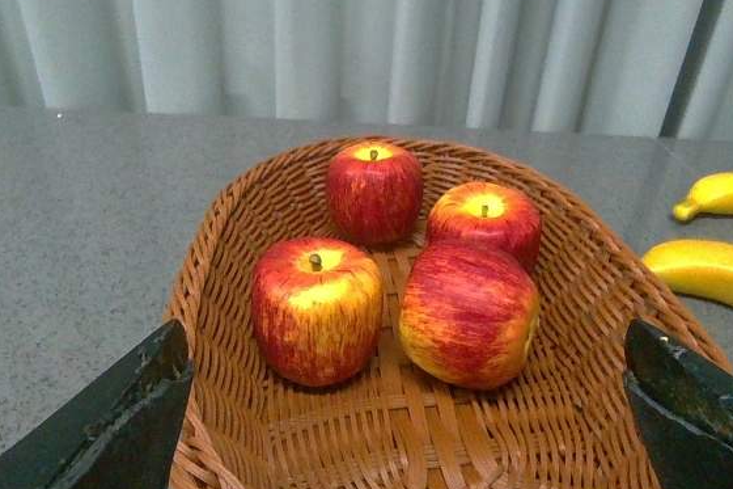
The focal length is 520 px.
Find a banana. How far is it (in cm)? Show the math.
Pixel: (721, 193)
Edges: (720, 173), (721, 213)
Size in the image = √((721 − 720)² + (213 − 173)²) = 40 px
True size ≈ 3.6 cm
Depth = focal length × true size ÷ size in the image = 520 × 3.6 ÷ 40 = 46.8 cm
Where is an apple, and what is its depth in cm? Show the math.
Pixel: (471, 300)
Edges: (448, 382), (488, 248)
Size in the image = √((488 − 448)² + (382 − 248)²) = 140 px
True size ≈ 6.8 cm
Depth = focal length × true size ÷ size in the image = 520 × 6.8 ÷ 140 = 25.3 cm
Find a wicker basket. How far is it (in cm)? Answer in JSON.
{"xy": [395, 445], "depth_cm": 24.0}
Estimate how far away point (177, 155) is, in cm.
54.7
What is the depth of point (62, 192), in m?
0.470
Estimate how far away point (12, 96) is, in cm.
70.5
